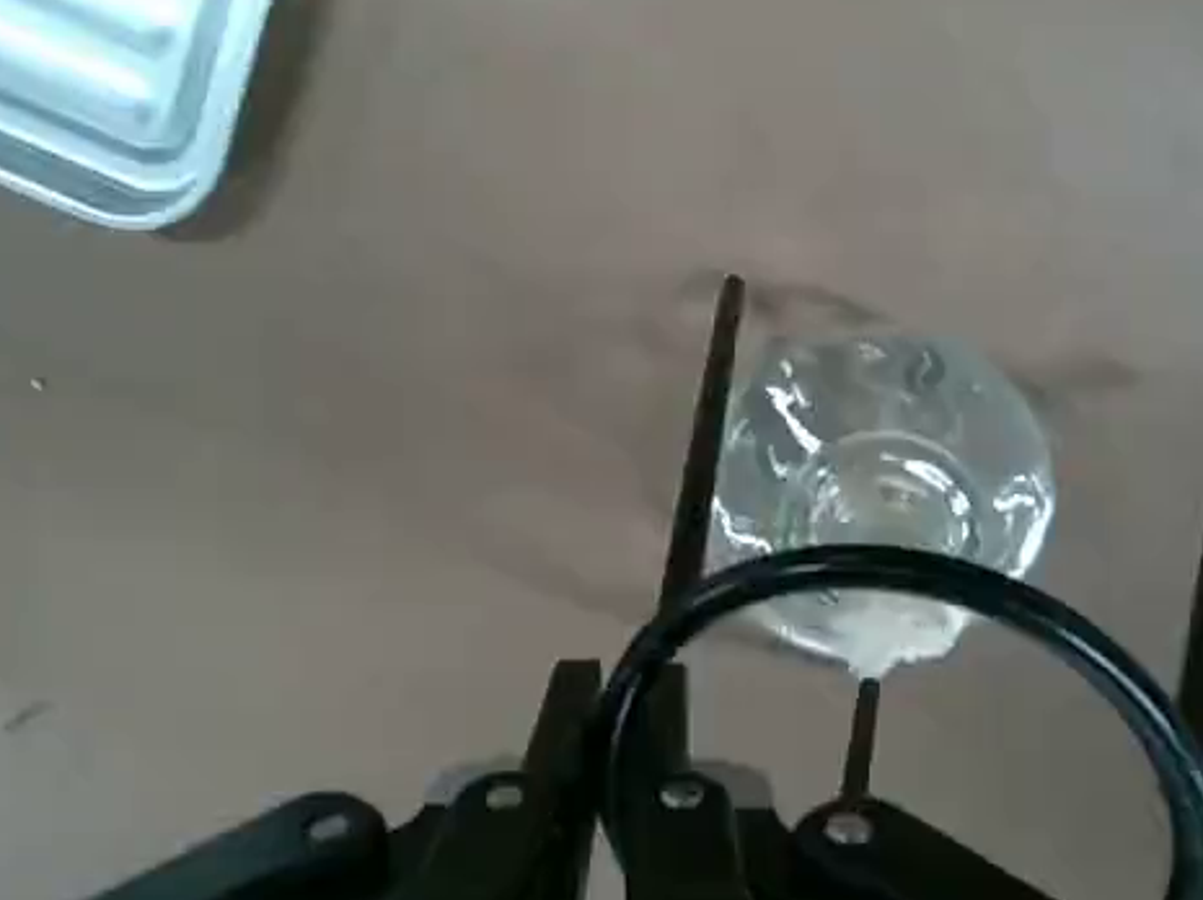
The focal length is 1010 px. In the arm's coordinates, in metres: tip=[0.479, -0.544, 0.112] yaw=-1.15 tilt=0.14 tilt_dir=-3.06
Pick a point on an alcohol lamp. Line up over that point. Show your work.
Alcohol lamp: at (888, 492)
Where the gripper would land: (673, 471)
Gap right in the image ≈ 0.047 m
Gap up in the image ≈ 0.017 m (measured in the arm's xy plane; from this camera angle, the point appears below the landing spot)
Image right, in the arm's axes = (cos(yaw), sin(yaw)) = (cos(-1.15), sin(-1.15)) = (0.408, -0.913)
Image up, in the arm's axes = (-sin(yaw), cos(yaw)) = (0.913, 0.408)
Move = gap right · image right + gap up · image up = 0.047 · (0.408, -0.913) + 0.017 · (0.913, 0.408) = (0.035, -0.036) m
Goal = tip + move = (0.479, -0.544) + (0.035, -0.036) = (0.514, -0.580) m
Distance to move = √(0.035² + (-0.036)²) = 0.050 m
Lined up already (within 0.02 m)? 0.050 ≥ 0.02, so no
